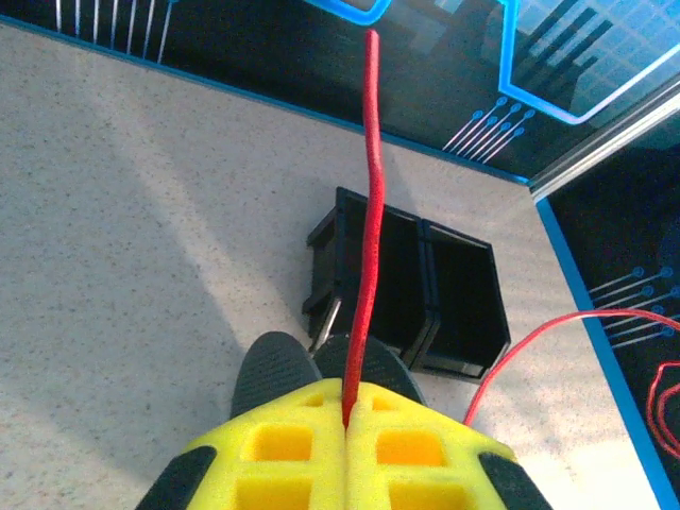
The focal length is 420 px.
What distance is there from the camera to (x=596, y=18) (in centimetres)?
58.1

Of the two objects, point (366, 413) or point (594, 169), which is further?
point (594, 169)

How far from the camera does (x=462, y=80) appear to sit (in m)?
0.65

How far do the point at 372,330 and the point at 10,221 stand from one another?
37.4 centimetres

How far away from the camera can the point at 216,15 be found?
501 mm

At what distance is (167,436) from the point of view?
1.128ft

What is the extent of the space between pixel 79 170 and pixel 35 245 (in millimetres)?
92

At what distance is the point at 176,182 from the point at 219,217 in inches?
2.38

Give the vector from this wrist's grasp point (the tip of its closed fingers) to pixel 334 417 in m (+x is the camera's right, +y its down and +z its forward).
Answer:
(-0.002, -0.005, -0.019)

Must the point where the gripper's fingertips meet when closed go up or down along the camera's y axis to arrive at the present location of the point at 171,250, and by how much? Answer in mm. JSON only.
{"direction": "up", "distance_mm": 39}

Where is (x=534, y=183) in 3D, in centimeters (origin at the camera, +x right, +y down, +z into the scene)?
(42.6, -15.5, 89.9)

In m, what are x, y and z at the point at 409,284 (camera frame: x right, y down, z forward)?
(0.082, 0.035, 0.486)

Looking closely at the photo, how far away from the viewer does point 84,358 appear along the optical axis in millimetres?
340

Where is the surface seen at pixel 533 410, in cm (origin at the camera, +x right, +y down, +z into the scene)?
(27.0, 21.8, 57.2)

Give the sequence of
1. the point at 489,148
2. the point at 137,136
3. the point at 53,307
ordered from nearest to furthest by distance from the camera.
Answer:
the point at 53,307 → the point at 137,136 → the point at 489,148

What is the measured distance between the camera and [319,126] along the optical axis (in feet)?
2.06

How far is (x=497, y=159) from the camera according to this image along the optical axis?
2.747 ft

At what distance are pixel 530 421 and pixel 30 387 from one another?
56.9 cm

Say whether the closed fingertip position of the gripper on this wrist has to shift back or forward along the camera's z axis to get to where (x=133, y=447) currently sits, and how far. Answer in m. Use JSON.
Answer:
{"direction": "forward", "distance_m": 0.235}

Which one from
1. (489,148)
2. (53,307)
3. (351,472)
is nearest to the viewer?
(351,472)

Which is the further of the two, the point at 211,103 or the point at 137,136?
the point at 211,103

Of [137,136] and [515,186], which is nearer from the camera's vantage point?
[137,136]

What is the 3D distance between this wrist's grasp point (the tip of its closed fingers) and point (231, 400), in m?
0.32

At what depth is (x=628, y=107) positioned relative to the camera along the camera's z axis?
0.75 m

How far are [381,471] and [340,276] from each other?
0.35m

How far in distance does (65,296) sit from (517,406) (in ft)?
1.81

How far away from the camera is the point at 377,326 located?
1.639 ft
